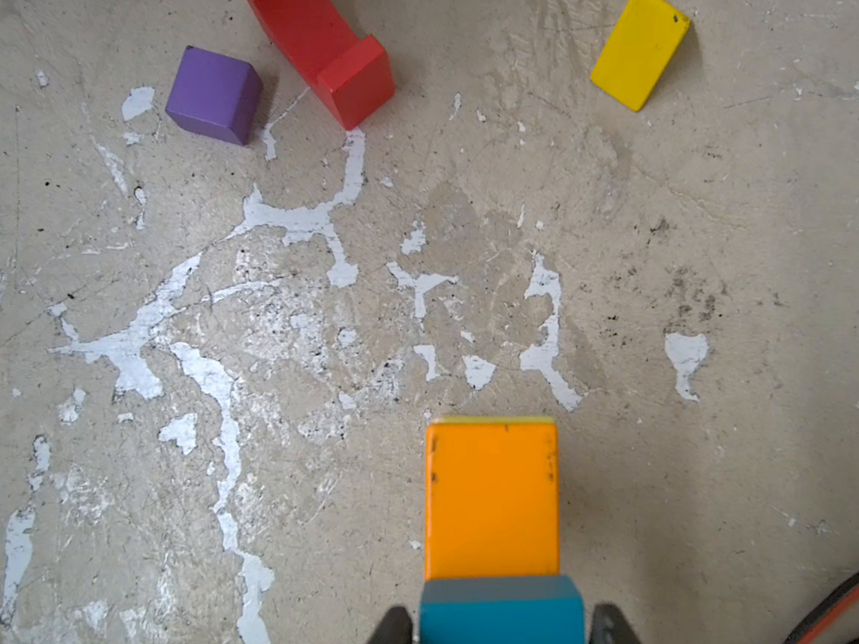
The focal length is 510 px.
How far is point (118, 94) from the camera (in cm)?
23.1
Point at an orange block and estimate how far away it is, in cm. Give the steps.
Position in the image: (489, 455)
Opposite edges: (426, 498), (557, 498)
Size in the image = 557 - 426 = 131 px
True size: about 2.8 cm
Depth = focal length * true size / size in the image = 510 * 2.8 / 131 = 10.9 cm
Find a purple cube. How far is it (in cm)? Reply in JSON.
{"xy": [213, 98], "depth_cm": 21.8}
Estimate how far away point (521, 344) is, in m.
0.23
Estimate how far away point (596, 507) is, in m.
0.23
